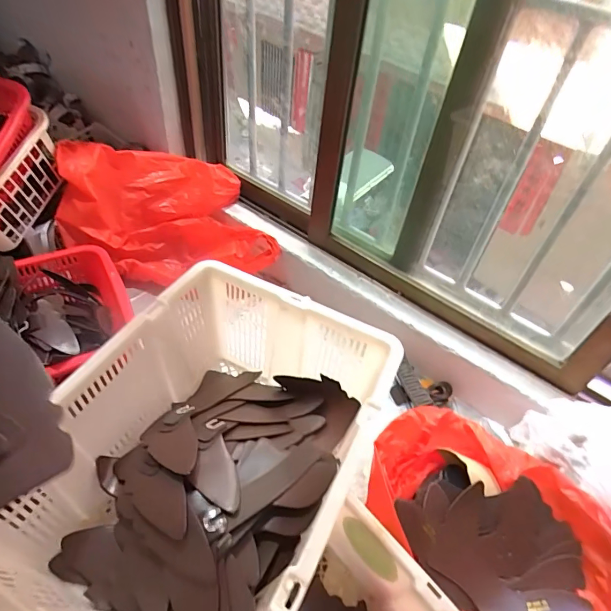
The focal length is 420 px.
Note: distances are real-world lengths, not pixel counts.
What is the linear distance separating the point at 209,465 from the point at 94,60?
3.599 ft

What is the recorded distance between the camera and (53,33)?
1.07 metres

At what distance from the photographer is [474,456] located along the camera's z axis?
650 mm

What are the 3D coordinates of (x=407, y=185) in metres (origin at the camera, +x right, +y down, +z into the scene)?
(0.191, -0.224, 0.782)

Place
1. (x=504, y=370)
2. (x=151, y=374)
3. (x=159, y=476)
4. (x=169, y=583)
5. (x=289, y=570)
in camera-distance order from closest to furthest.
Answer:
(x=289, y=570) → (x=169, y=583) → (x=159, y=476) → (x=151, y=374) → (x=504, y=370)

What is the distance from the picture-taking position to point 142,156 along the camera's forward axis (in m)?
0.91

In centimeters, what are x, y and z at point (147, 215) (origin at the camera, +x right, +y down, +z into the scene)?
(-36.4, -20.8, 96.4)

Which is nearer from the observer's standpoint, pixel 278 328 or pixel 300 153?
pixel 278 328

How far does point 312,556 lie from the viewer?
0.34 meters

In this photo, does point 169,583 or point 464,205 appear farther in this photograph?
point 464,205

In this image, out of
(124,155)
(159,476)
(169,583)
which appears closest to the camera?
(169,583)

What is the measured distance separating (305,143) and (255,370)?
1.660ft

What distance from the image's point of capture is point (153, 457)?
0.48 meters

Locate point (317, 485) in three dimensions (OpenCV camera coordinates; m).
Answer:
(0.013, 0.196, 0.454)

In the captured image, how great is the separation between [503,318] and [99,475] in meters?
0.72

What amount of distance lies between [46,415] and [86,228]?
0.73 m

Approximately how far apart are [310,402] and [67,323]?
485 millimetres

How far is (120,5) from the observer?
33.67 inches

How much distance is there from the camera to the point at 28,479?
0.804ft

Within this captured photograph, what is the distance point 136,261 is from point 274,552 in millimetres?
706

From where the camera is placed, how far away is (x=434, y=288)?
83.3cm

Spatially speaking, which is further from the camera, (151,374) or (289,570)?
(151,374)

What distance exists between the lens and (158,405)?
570 millimetres
